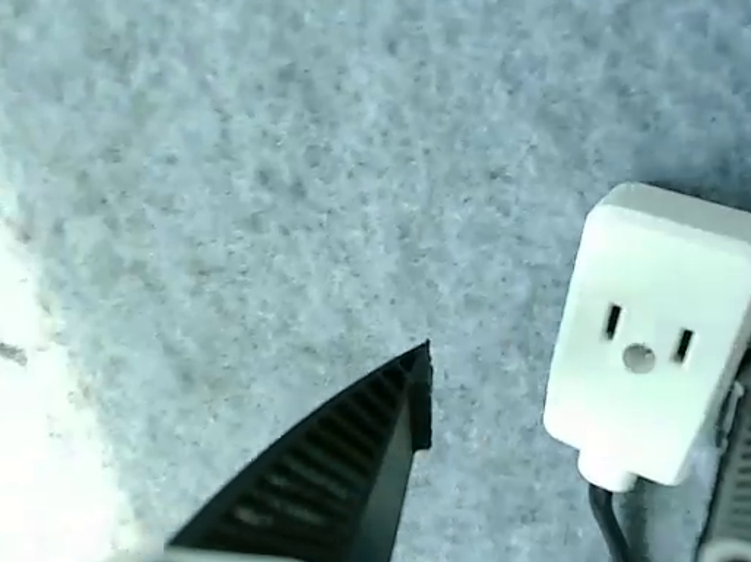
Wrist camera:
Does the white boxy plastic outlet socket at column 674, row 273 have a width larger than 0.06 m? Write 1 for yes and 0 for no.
0
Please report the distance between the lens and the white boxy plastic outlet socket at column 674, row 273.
Approx. 0.105 m
